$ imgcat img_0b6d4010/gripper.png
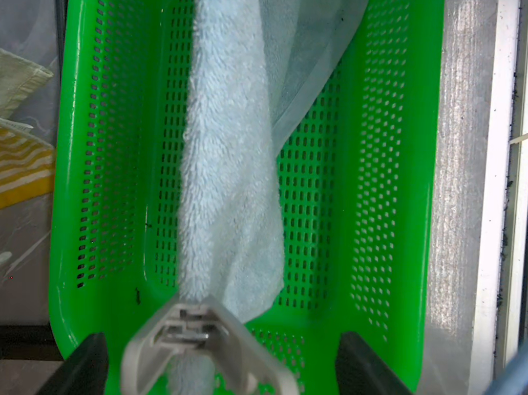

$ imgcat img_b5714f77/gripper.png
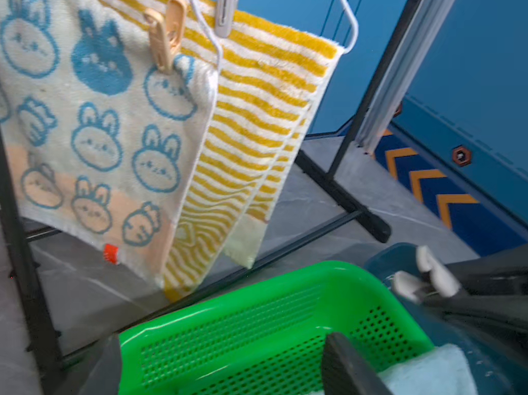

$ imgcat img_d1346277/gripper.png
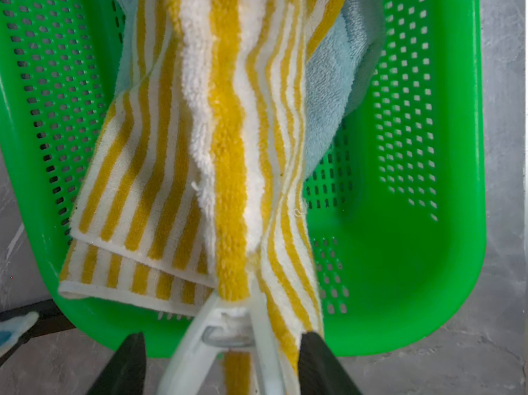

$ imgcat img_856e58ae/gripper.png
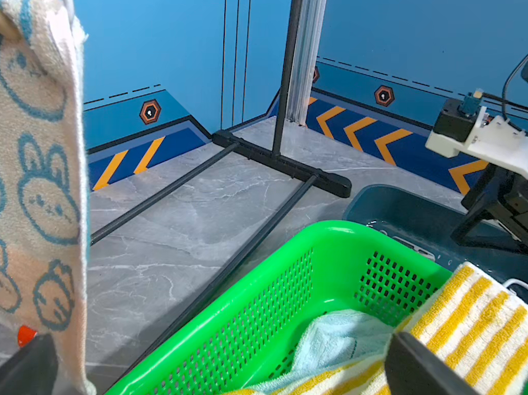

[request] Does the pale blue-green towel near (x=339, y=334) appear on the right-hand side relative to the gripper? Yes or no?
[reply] Yes.
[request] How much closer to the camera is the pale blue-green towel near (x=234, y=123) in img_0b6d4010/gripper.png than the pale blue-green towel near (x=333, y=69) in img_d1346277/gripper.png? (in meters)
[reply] 0.091
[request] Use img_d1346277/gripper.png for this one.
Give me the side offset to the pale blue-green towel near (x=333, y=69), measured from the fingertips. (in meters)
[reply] right 0.066
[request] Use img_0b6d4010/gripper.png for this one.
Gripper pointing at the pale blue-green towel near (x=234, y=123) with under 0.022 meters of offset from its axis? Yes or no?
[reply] No.
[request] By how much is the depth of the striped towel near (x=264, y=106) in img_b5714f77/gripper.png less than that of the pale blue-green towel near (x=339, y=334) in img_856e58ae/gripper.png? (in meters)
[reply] 0.068
